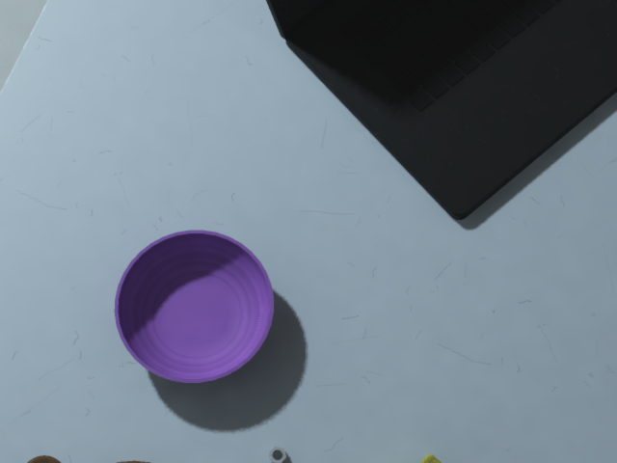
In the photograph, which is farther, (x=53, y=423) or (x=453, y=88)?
(x=453, y=88)

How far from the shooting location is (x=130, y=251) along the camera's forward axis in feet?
3.60

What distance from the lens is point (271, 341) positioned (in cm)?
107.1

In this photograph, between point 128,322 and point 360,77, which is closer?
point 128,322

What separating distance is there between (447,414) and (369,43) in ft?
1.12

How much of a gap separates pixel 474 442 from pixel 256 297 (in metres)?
0.22

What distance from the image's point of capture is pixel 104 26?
1.17 meters

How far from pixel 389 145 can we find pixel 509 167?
0.11 metres

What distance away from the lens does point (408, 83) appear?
114.0cm

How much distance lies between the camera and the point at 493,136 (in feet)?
3.69

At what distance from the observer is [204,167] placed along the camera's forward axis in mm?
1126

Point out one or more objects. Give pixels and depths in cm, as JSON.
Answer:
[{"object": "bowl", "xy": [194, 306], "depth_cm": 107.8}]

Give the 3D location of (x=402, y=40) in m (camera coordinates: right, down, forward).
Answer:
(0.086, -0.174, 1.156)

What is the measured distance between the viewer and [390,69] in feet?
3.76

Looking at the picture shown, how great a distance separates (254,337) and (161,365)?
80 millimetres

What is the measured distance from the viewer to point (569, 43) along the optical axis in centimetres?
115.6

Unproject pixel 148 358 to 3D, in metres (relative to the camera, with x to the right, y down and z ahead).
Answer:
(-0.132, 0.105, 1.047)
